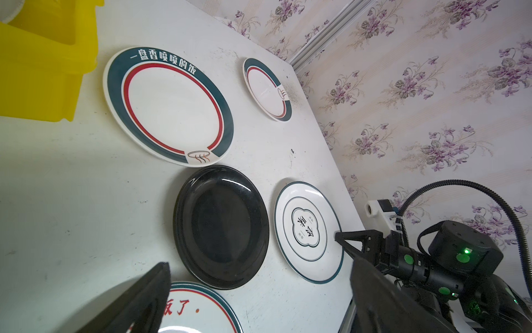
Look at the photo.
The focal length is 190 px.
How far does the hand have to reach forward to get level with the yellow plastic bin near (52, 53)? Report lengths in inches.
Approx. 2.9 inches
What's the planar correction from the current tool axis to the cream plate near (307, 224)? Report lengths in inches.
4.0 inches right, then 7.8 inches down
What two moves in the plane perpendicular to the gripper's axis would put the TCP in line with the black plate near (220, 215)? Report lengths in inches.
2.2 inches left, then 3.5 inches down
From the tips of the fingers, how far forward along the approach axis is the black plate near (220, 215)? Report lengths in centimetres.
Approx. 14.3 centimetres
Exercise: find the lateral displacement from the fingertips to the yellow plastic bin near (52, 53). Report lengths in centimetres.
12.9 centimetres left
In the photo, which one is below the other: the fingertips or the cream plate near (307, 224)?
The fingertips
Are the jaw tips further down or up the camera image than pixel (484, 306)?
Up
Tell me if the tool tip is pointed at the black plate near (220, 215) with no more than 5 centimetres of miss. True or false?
False
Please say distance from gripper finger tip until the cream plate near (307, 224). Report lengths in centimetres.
Approx. 32.8 centimetres
